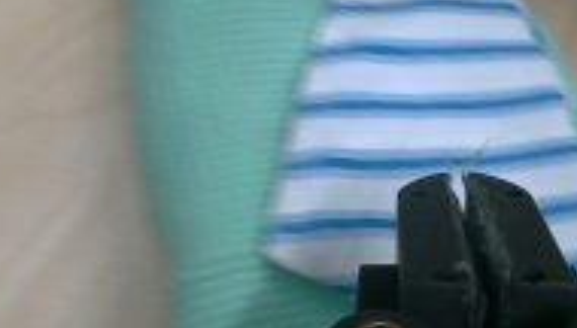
- the spot at pixel column 126, row 247 camera distance: 168 millimeters
- farther item, the spot at pixel column 214, row 56 vs the spot at pixel column 372, row 287: the spot at pixel column 214, row 56
- viewer distance to the spot at pixel column 335, row 13: 170 millimeters
- the spot at pixel column 47, row 323 distance from viewpoint: 159 millimeters
- measured depth of the spot at pixel column 335, row 41: 166 millimeters
- range to the spot at pixel column 296, row 144: 144 millimeters
